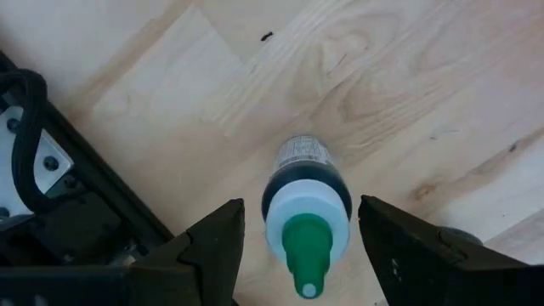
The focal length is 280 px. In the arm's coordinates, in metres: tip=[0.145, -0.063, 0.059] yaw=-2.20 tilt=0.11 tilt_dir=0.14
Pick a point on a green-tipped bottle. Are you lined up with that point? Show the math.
Green-tipped bottle: pixel (307, 212)
Where the gripper would land: (299, 204)
Offset right in the image: about 0.003 m
Offset up in the image: about 0.006 m, after correcting for the viewing angle (in raw pixels, the point is below the landing spot)
Image right, in the arm's axes = (cos(yaw), sin(yaw)) = (cos(-2.20), sin(-2.20)) = (-0.589, -0.808)
Image up, in the arm's axes = (-sin(yaw), cos(yaw)) = (0.808, -0.589)
Move = offset right * image right + offset up * image up = 0.003 * (-0.589, -0.808) + 0.006 * (0.808, -0.589) = (0.003, -0.006) m
New position = tip + move = (0.145, -0.063) + (0.003, -0.006) = (0.148, -0.069) m
Length of the move = sqrt(0.003^2 + (-0.006)^2) = 0.007 m
Lined up (within 0.02 m)? 0.007 < 0.02, so yes
